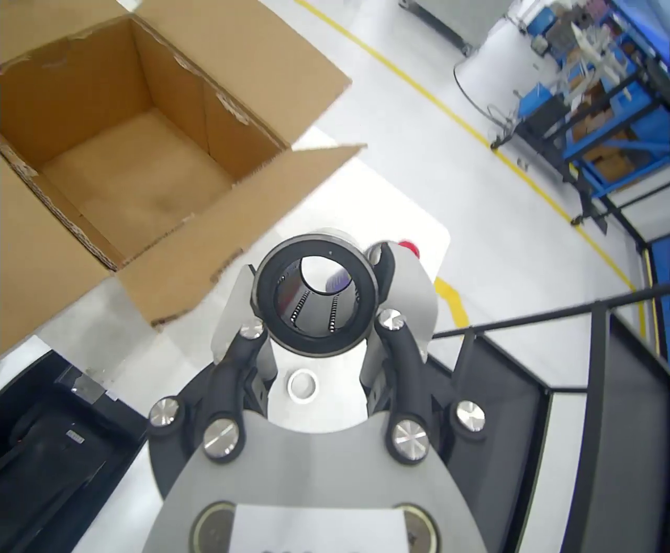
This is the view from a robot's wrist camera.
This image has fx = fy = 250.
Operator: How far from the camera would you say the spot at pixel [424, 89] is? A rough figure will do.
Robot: 1.97 m
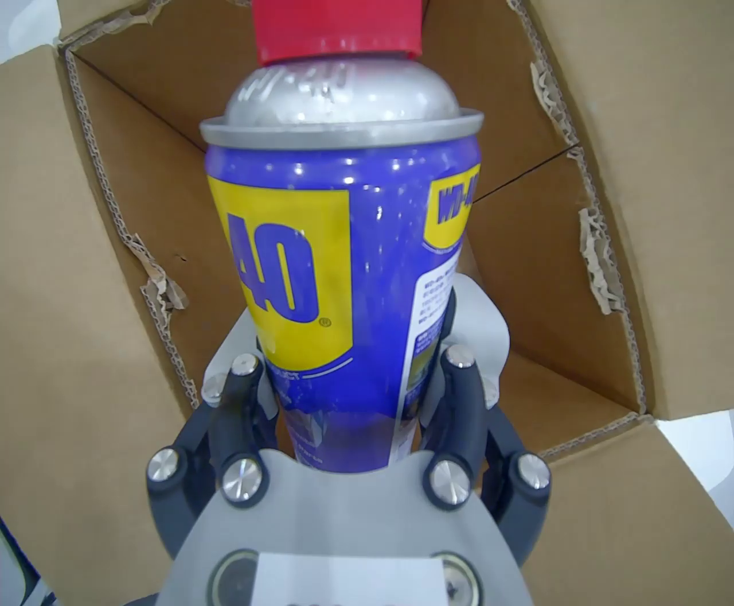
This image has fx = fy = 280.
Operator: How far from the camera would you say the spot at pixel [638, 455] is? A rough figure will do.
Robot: 0.13 m
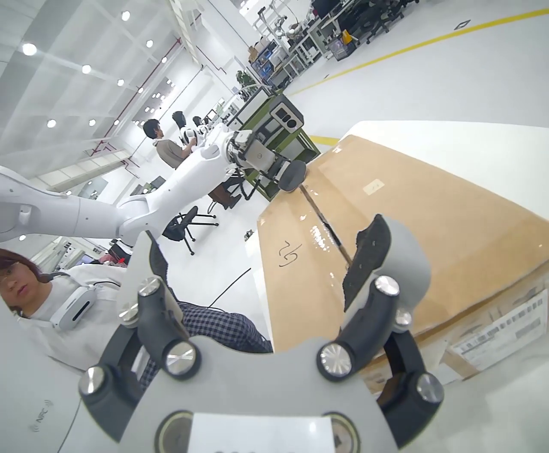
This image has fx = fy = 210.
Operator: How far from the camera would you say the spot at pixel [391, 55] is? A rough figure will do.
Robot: 2.38 m
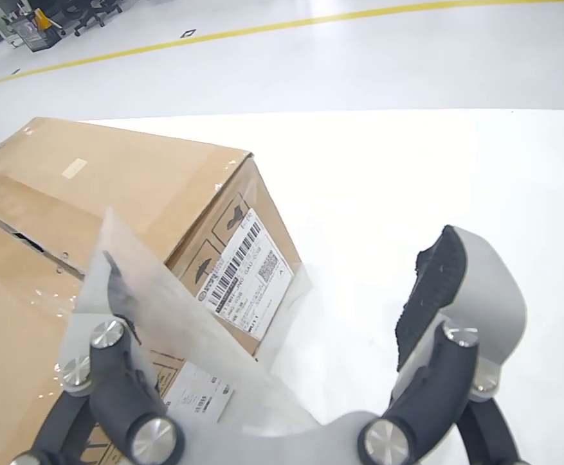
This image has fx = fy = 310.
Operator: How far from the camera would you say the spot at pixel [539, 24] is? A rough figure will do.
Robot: 1.43 m
